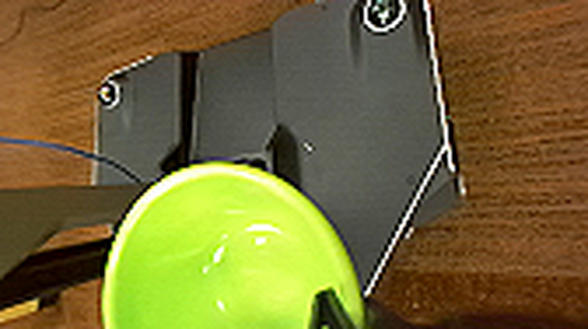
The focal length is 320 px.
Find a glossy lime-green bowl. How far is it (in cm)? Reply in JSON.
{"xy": [232, 257], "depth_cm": 15.7}
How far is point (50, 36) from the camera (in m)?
1.089
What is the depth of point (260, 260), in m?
0.153
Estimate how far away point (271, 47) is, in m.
0.547
